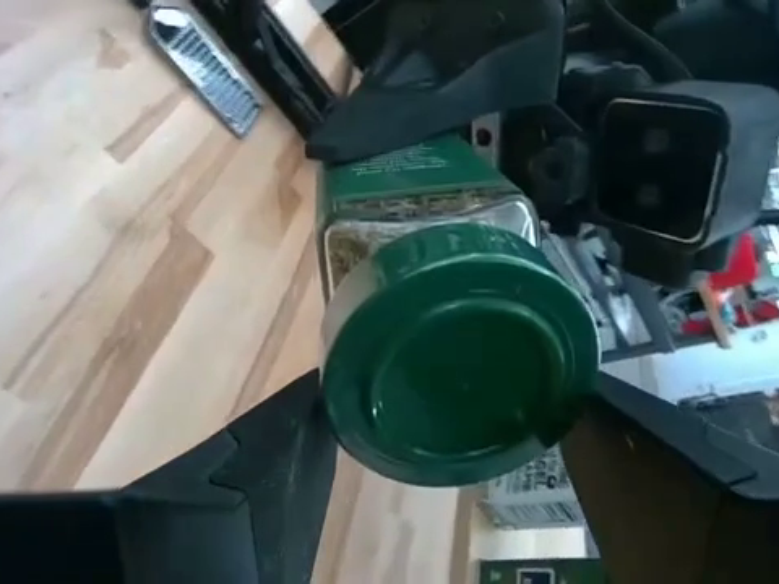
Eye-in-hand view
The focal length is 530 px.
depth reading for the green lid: 8.4 centimetres
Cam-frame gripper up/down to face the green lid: up
